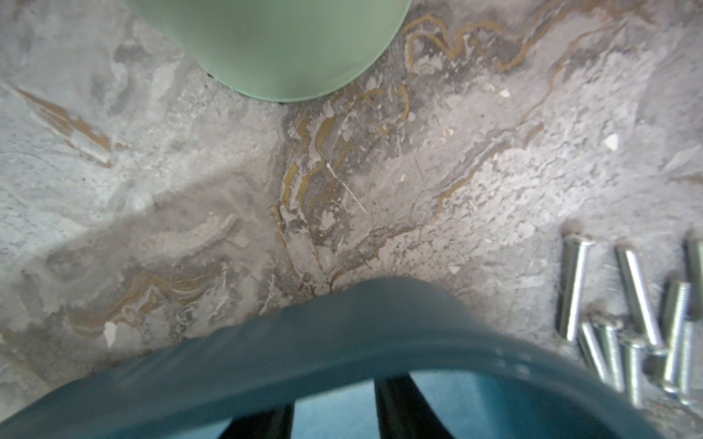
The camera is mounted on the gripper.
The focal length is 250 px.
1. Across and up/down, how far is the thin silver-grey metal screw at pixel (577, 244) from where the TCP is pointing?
Along its own axes, the gripper should go toward the thin silver-grey metal screw at pixel (577, 244) by 9.4 cm to the right and 3.5 cm up.
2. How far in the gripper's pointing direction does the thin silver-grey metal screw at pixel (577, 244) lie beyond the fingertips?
Projected onto the approach axis, the distance from the fingertips to the thin silver-grey metal screw at pixel (577, 244) comes to 2.1 cm.
